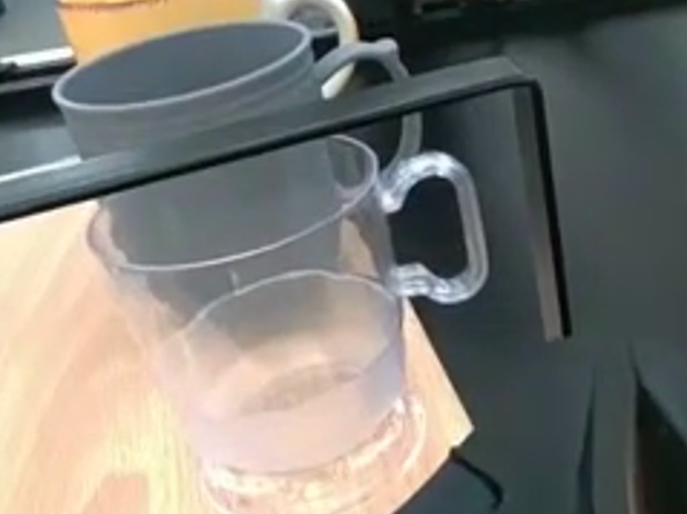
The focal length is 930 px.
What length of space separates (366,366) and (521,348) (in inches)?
5.21

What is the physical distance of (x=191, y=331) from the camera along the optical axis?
0.759ft

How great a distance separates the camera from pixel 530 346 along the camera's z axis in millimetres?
365

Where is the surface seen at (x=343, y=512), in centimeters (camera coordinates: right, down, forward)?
(0.1, 6.5, 24.3)

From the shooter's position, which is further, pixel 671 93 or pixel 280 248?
pixel 671 93

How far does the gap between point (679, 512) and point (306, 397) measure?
0.173 m

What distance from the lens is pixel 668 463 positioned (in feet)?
0.264

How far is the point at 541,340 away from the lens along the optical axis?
36.5cm

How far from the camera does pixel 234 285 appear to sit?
0.733ft

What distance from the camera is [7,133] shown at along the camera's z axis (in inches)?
29.26

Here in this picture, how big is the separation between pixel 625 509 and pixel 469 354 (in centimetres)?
10.7

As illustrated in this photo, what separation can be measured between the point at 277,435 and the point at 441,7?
0.581m

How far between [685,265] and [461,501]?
35.4 centimetres

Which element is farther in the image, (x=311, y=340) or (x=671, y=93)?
(x=671, y=93)

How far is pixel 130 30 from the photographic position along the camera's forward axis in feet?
1.261

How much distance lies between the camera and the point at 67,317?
0.377 m

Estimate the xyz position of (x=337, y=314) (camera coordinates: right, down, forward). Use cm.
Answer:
(0.0, 1.4, 23.9)

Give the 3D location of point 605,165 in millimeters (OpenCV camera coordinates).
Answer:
(143, -50, 492)

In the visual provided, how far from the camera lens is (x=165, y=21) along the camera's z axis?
0.383 meters

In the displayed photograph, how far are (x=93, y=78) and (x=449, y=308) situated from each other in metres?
0.167
